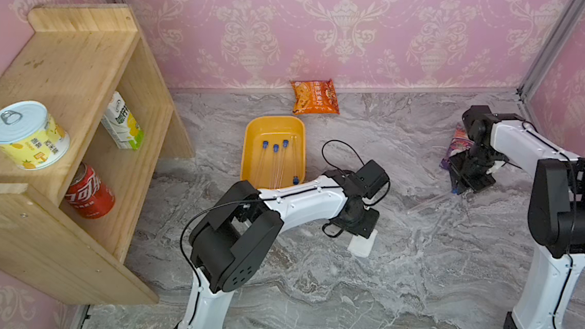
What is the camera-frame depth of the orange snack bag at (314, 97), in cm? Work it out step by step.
Edges: (292, 98), (337, 96)
True size ≈ 13.9 cm
Size in pixels = √((337 − 292)² + (98 − 96)²) = 45 px
Focal length ≈ 380 px
Distance = focal length × true size ÷ size in pixels = 380 × 13.9 ÷ 45 = 117.4 cm
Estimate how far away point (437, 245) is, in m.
0.908
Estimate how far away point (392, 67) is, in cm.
119.6
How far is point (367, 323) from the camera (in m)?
0.803
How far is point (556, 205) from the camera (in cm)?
54.0
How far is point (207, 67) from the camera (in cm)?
119.4
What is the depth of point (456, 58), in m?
1.167
